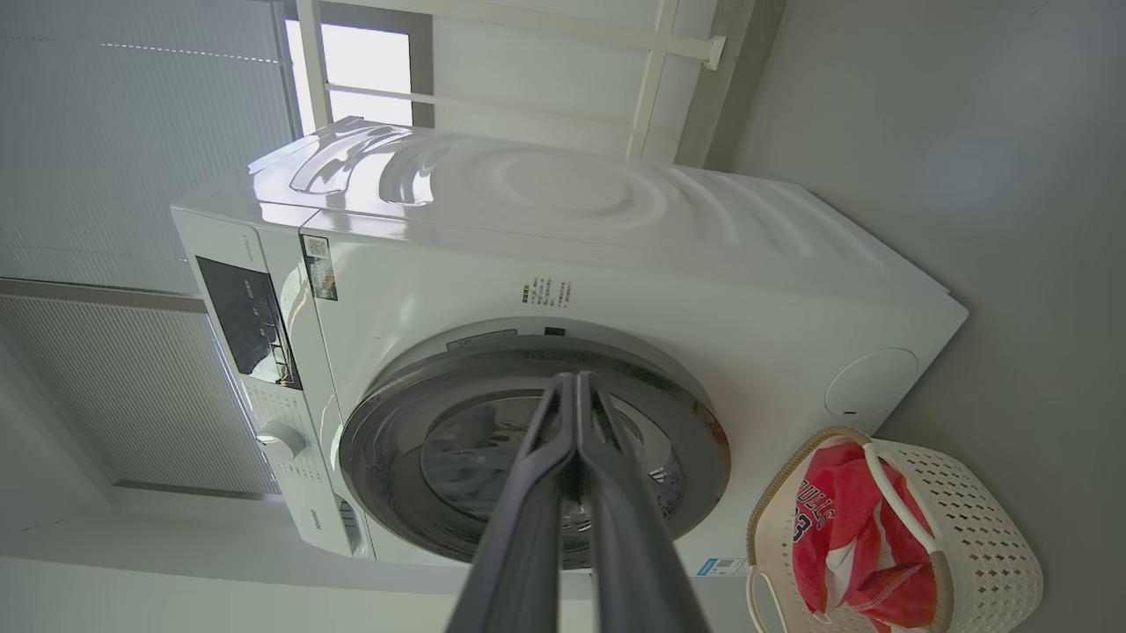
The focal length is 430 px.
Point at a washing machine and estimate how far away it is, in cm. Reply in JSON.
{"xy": [432, 266], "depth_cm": 45.3}
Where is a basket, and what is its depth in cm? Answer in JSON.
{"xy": [983, 559], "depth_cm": 37.3}
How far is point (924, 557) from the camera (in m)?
0.429
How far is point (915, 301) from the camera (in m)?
0.485
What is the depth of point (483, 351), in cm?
45.0
